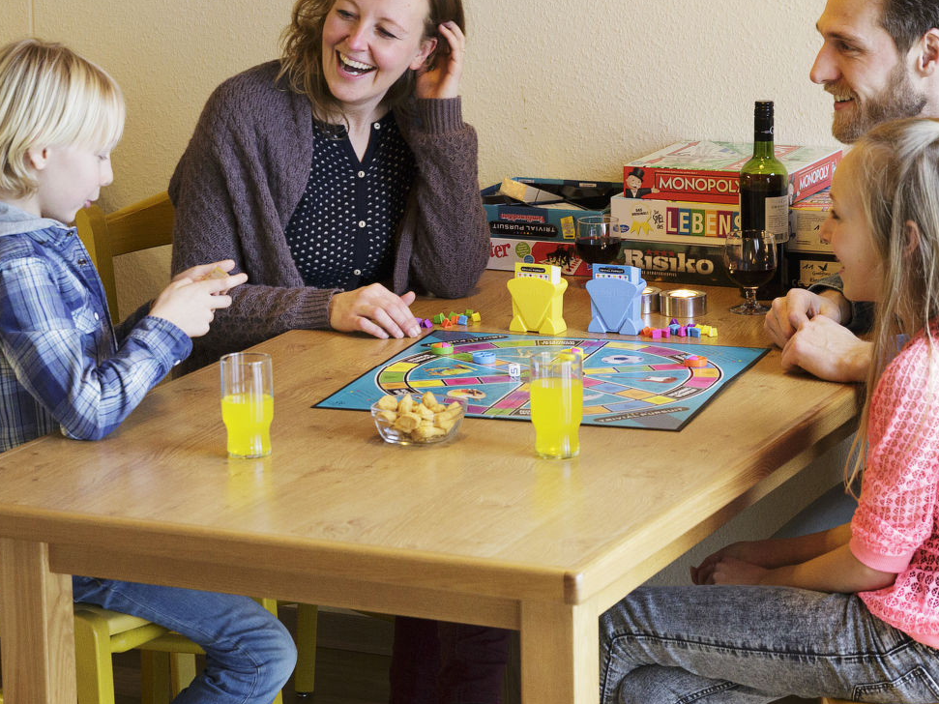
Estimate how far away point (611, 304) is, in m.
2.898
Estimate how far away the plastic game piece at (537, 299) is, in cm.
288.7
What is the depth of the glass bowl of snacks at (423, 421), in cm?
238.7
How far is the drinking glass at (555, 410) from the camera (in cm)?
230.1
